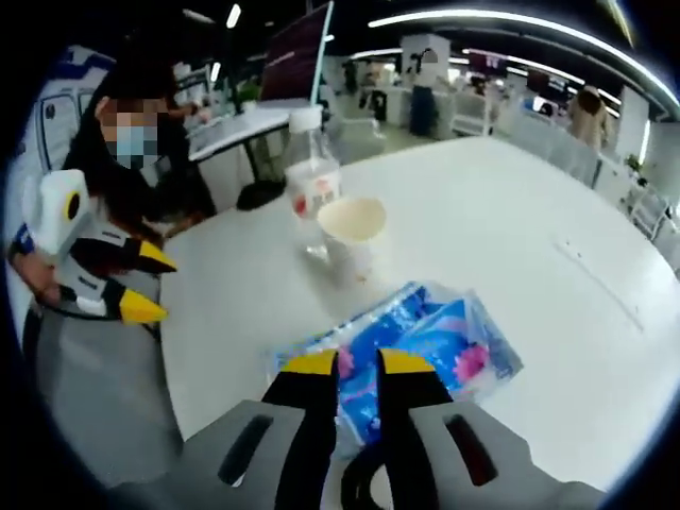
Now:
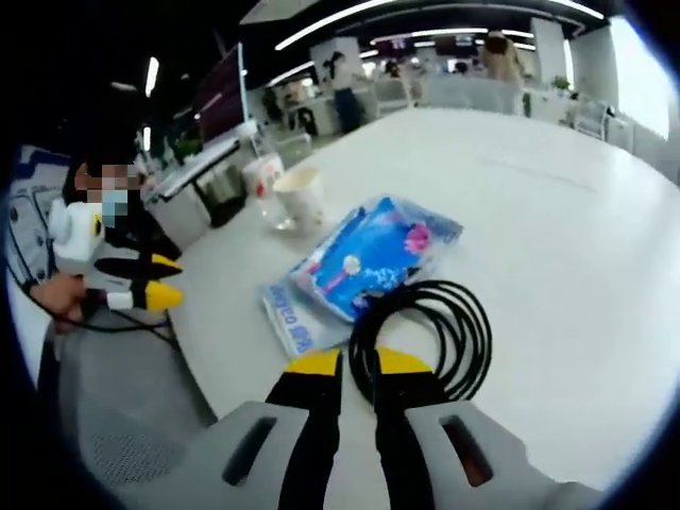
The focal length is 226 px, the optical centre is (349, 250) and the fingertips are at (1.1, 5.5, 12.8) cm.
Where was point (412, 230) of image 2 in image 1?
[470, 348]
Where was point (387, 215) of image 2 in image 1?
[451, 319]
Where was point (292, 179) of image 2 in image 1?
[346, 211]
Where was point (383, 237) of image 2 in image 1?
[436, 347]
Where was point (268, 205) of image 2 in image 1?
[306, 224]
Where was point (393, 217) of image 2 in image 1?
[457, 324]
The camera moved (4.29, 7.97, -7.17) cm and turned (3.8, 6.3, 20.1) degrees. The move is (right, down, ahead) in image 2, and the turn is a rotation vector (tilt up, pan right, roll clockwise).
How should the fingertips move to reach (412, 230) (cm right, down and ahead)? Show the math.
Same point in image 1: (470, 348)
Lens distortion: too large to triangulate
Depth by eye ≈ 24.0 cm
Right of the camera ≈ 6.9 cm
Down from the camera ≈ -2.2 cm
Offset = (right, down, depth) − fingertips = (6.9, -2.2, 24.0) − (1.1, 5.5, 12.8) = (5.8, -7.7, 11.2) cm
Is that point where the fingertips would close? no
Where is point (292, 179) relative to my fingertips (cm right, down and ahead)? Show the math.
Same point in image 1: (346, 211)
Lens distortion: too large to triangulate
Depth by eye ≈ 31.0 cm
Right of the camera ≈ -8.3 cm
Down from the camera ≈ -10.4 cm
Offset = (right, down, depth) − fingertips = (-8.3, -10.4, 31.0) − (1.1, 5.5, 12.8) = (-9.4, -15.9, 18.2) cm
Is that point where the fingertips would close? no
